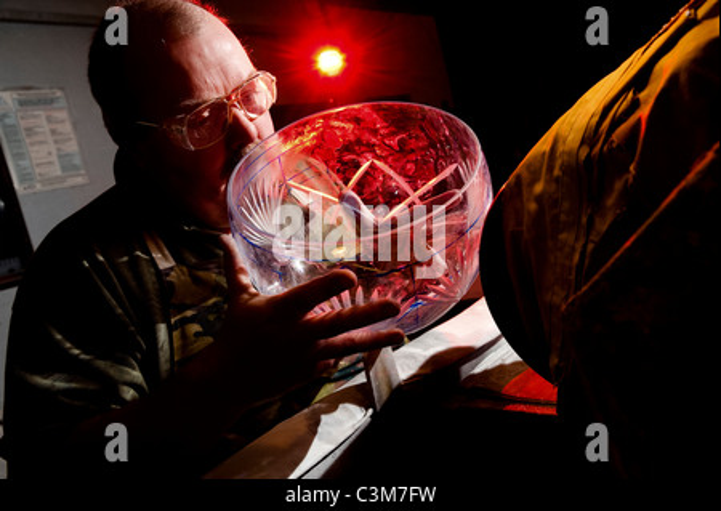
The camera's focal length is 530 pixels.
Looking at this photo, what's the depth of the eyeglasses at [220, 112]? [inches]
21.4 in

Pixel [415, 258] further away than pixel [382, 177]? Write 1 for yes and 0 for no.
0

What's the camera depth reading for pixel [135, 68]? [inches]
21.0 in

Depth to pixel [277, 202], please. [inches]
18.6 in

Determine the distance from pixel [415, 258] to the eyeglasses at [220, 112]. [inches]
12.3 in

